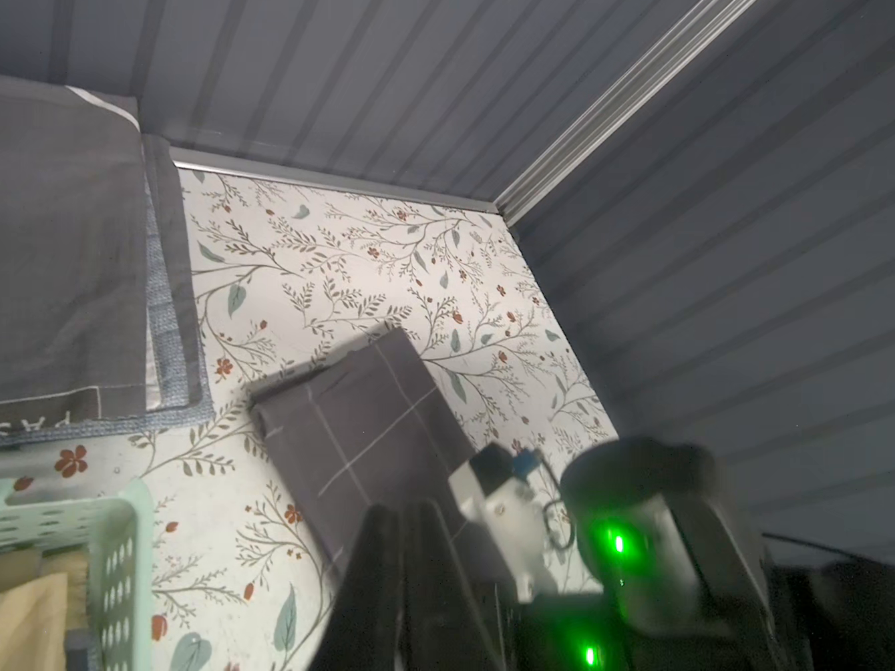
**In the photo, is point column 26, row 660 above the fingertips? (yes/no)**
No

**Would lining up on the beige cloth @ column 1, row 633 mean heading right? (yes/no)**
No

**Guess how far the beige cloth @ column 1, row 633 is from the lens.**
Approximately 181 millimetres

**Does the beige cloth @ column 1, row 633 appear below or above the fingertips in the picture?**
Below

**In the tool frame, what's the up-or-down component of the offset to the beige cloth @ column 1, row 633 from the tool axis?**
Down: 117 millimetres

